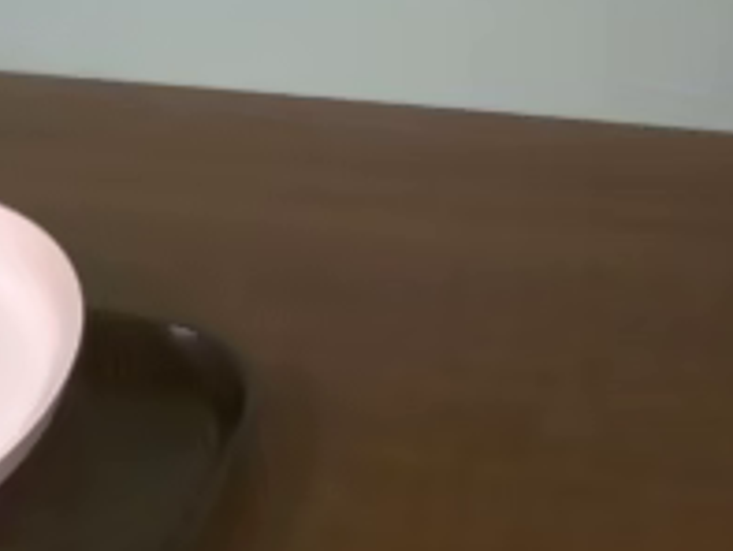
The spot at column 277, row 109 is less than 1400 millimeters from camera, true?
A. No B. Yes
B
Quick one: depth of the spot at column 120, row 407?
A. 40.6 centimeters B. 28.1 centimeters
A
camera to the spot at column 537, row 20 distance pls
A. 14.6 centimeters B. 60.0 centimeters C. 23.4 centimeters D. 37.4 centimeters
B
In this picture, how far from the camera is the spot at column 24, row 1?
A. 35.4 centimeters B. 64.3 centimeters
B
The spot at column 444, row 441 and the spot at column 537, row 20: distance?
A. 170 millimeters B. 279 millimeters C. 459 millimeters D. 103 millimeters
B
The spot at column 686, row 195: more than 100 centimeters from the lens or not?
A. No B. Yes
A
